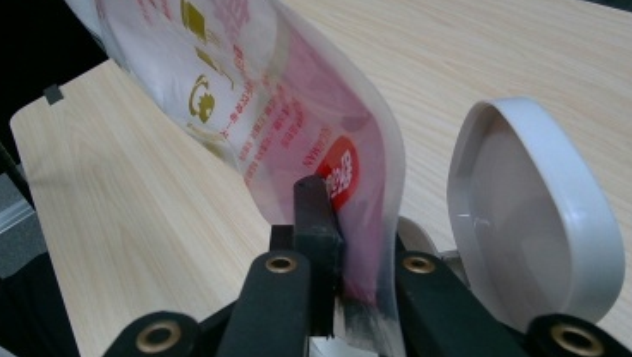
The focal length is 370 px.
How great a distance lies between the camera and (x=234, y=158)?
0.17m

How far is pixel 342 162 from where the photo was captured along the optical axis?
9.6 cm

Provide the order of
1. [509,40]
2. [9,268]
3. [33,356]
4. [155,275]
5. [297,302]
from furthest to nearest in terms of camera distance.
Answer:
[9,268], [509,40], [33,356], [155,275], [297,302]

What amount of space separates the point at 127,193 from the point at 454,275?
364 millimetres

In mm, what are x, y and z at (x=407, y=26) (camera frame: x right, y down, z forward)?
(109, -182, 453)

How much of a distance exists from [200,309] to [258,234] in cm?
7.4

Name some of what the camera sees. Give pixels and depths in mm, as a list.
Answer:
- pouch [311,138]: 119 mm

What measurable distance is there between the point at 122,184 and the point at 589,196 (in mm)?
385

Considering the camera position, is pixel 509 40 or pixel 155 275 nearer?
pixel 155 275

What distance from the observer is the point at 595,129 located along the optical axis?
32.0 cm

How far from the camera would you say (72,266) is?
322mm

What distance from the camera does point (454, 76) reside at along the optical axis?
38.7 centimetres

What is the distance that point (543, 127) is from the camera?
104 millimetres

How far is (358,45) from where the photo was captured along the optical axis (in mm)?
446

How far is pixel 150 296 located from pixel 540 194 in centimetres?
28.4

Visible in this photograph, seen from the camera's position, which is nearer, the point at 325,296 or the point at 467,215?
the point at 325,296

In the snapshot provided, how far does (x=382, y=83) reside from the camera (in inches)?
15.69

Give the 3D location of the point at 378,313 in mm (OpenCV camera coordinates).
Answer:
(12, 26, 72)
